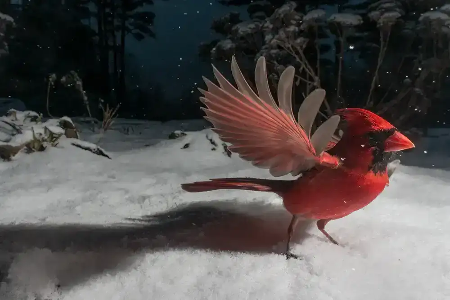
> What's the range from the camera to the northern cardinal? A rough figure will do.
The northern cardinal sits about 41 cm away.
